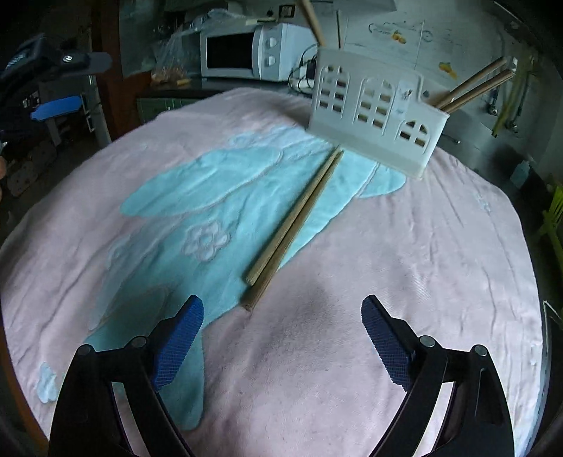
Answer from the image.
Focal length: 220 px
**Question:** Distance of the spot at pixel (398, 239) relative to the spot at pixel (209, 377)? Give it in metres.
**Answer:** About 0.19 m.

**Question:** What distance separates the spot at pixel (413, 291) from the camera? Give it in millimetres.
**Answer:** The spot at pixel (413, 291) sits about 145 mm away.

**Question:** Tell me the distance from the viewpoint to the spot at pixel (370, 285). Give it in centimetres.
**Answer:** Somewhere near 15 cm.

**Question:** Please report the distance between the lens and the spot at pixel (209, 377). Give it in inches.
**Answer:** It's about 4 in away.

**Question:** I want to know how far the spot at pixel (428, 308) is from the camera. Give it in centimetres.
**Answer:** Somewhere near 14 cm.

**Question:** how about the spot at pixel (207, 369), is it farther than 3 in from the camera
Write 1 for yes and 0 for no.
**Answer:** 1

